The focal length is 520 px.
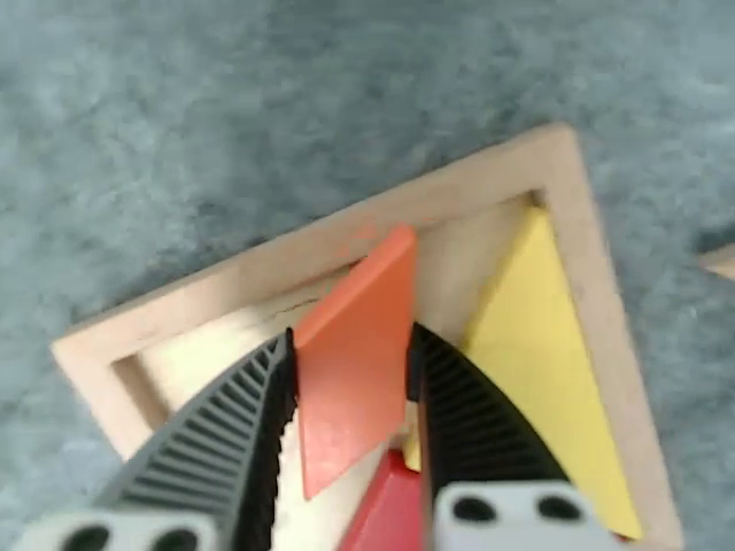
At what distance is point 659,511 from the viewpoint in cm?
13.6

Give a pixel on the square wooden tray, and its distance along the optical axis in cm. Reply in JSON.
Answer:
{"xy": [287, 258], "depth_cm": 11.3}

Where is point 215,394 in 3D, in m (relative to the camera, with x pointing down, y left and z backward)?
(0.023, 0.026, -0.096)

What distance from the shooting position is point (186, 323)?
115mm

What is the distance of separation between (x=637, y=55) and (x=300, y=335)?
93 millimetres

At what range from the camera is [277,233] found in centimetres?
12.0

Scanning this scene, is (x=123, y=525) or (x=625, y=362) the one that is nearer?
(x=123, y=525)

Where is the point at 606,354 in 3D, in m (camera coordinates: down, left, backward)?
(0.020, -0.059, -0.123)

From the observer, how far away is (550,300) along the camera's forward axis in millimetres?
119

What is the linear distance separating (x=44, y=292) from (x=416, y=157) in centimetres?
8.9

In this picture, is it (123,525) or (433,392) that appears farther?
(433,392)

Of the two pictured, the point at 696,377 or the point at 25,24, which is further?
the point at 696,377

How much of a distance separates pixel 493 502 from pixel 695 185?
0.091 m

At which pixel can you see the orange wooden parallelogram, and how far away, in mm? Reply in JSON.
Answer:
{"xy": [350, 402], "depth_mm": 120}

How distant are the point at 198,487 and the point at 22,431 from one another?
0.075m

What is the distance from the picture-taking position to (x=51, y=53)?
106 mm

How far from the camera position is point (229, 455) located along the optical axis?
0.275 ft

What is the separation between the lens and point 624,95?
0.113m

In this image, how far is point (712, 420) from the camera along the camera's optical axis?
0.136 meters
